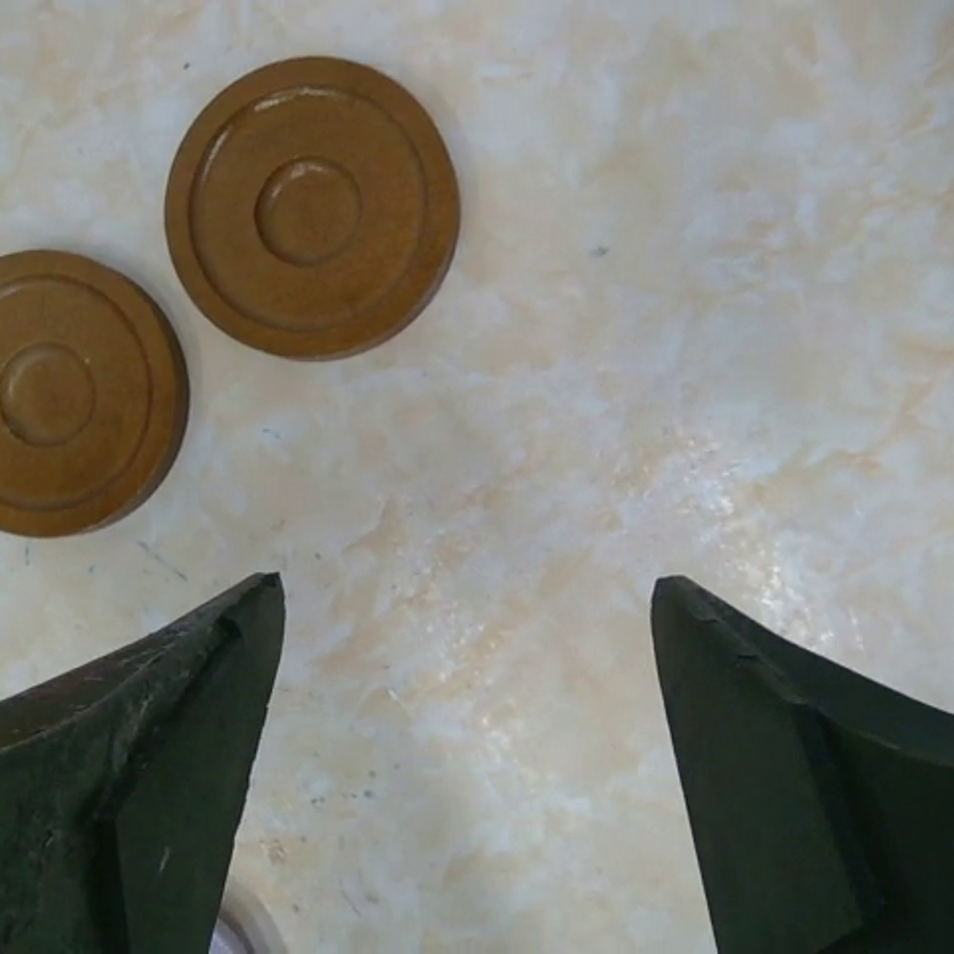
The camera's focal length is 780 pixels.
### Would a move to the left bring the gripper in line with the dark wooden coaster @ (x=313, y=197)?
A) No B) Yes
B

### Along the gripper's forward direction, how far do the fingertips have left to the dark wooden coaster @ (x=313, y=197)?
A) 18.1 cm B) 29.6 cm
A

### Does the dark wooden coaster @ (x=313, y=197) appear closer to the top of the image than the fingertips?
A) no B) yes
B

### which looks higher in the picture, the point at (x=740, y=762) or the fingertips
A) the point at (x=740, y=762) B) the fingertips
B

